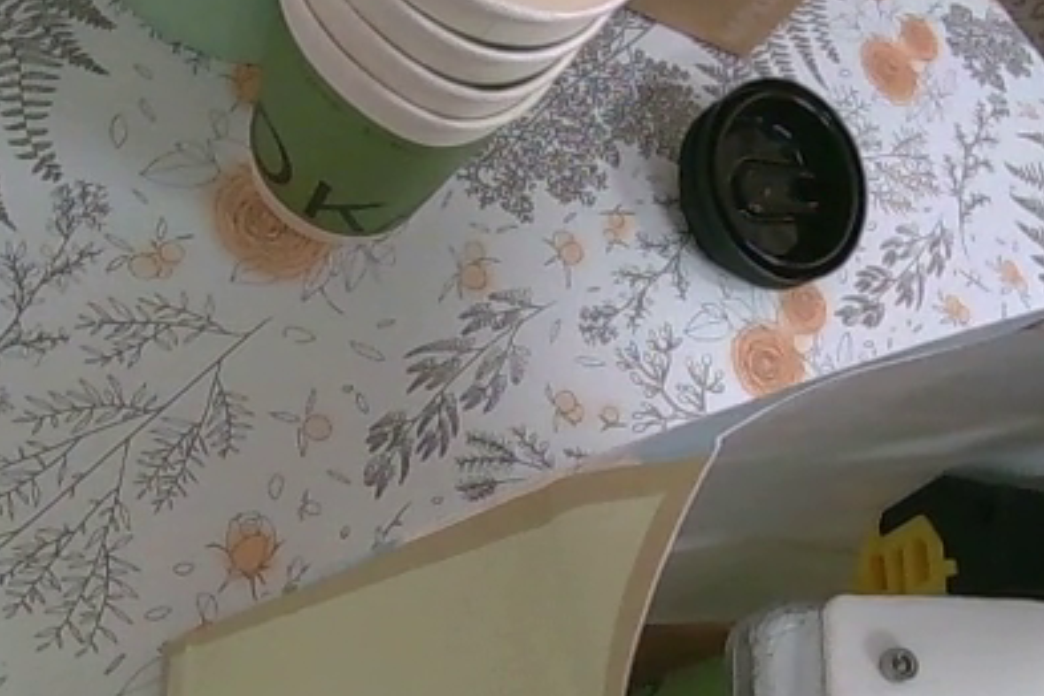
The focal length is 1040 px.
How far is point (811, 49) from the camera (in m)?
0.541
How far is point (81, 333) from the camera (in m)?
0.329
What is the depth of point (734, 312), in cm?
46.4
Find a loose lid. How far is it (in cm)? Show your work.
Location: (774, 179)
Endpoints: (773, 78), (773, 288)
Size in pixels = 288 − 78 = 210 px
Physical size ≈ 9.3 cm
Depth = focal length × physical size ÷ size in pixels = 1040 × 9.3 ÷ 210 = 46.1 cm
